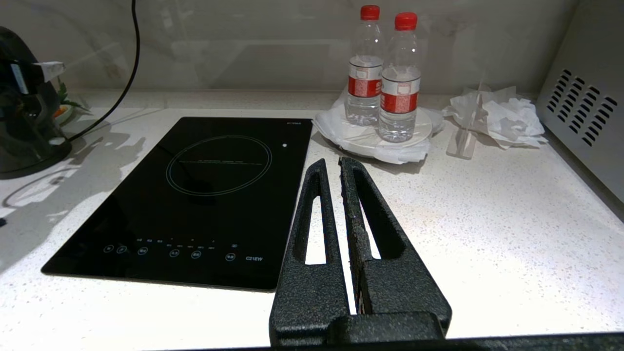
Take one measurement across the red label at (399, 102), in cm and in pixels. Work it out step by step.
Actual span ≈ 5.7 cm
Edges: (380, 103), (417, 102)
Span in the image = sqrt((417 - 380)^2 + (103 - 102)^2) = 37 px
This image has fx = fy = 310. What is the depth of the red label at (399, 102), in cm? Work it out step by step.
Depth = focal length * actual span / span in the image = 310 * 5.7 / 37 = 47.8 cm
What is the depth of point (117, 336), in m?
0.324
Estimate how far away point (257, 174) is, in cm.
52.7
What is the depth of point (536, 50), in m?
0.609
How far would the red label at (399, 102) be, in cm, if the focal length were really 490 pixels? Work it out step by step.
Depth = focal length * actual span / span in the image = 490 * 5.7 / 37 = 75.5 cm
